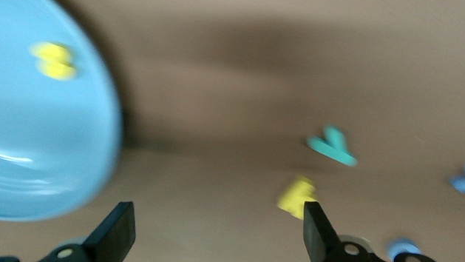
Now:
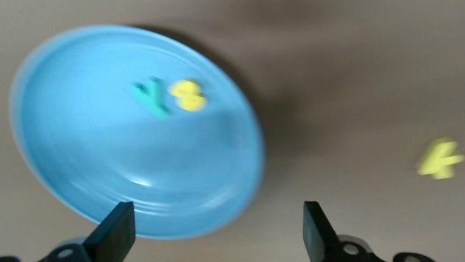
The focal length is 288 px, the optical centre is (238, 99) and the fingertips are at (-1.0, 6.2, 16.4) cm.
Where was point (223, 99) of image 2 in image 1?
[94, 81]
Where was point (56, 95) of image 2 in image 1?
out of view
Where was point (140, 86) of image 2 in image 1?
out of view
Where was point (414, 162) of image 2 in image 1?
[277, 193]
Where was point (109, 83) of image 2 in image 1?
out of view
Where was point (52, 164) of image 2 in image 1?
out of view
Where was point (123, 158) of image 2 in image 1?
out of view
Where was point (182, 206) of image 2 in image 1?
[17, 183]
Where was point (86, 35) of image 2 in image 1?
out of view
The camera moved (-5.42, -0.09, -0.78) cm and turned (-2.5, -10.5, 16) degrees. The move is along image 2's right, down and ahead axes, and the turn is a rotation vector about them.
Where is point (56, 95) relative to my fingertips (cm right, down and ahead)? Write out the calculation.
Match in image 1: out of view, so can't triangulate
Estimated depth ≈ 22.5 cm
Right of the camera ≈ -14.4 cm
Down from the camera ≈ -0.3 cm
From the fingertips = (right, down, depth) − fingertips = (-14.4, -0.3, 22.5) − (-1.0, 6.2, 16.4) = (-13.4, -6.5, 6.1) cm
Is that point where the fingertips would close? no
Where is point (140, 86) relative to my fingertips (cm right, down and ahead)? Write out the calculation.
Match in image 1: out of view, so can't triangulate
Estimated depth ≈ 22.1 cm
Right of the camera = (x − centre x) × depth ÷ focal length = (140 − 238) × 22.1 ÷ 288 = -7.5 cm
Down from the camera = (y − centre y) × depth ÷ focal length = (86 − 99) × 22.1 ÷ 288 = -1.0 cm
From the fingertips = (right, down, depth) − fingertips = (-7.5, -1.0, 22.1) − (-1.0, 6.2, 16.4) = (-6.5, -7.2, 5.7) cm
Is that point where the fingertips would close? no
